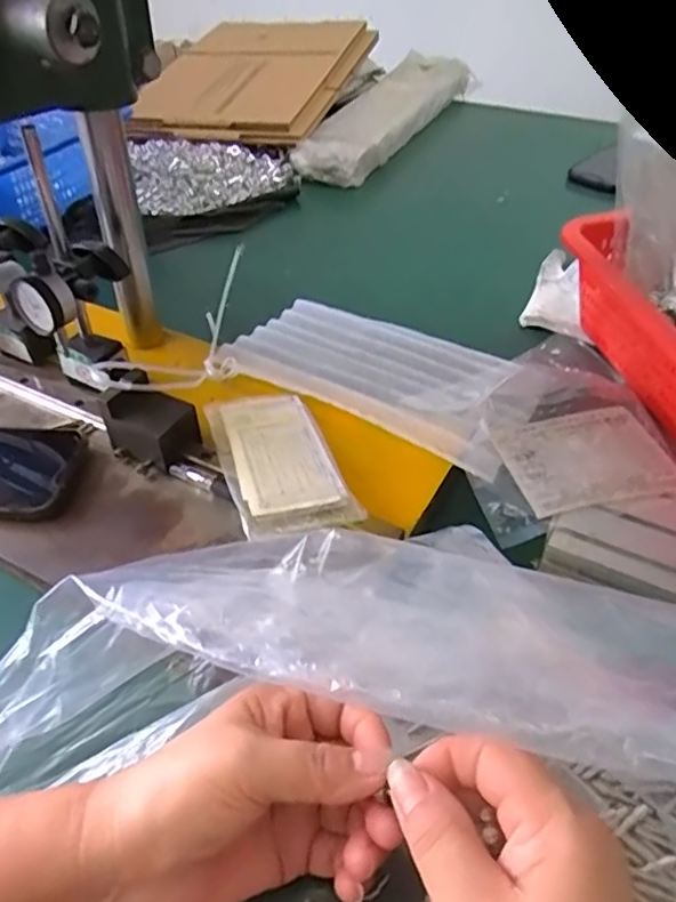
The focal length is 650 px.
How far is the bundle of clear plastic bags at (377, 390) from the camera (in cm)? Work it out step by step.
Edges: (223, 345), (499, 465)
Real span ~ 25.2 cm
Apparent span = sqrt((499 - 223)**2 + (465 - 345)**2) = 301 px
Depth = focal length * real span / apparent span = 650 * 25.2 / 301 = 54.4 cm
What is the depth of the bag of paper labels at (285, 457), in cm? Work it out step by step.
Edges: (261, 396), (309, 529)
Real span ~ 9.8 cm
Apparent span = sqrt((309 - 261)**2 + (529 - 396)**2) = 141 px
Depth = focal length * real span / apparent span = 650 * 9.8 / 141 = 45.2 cm
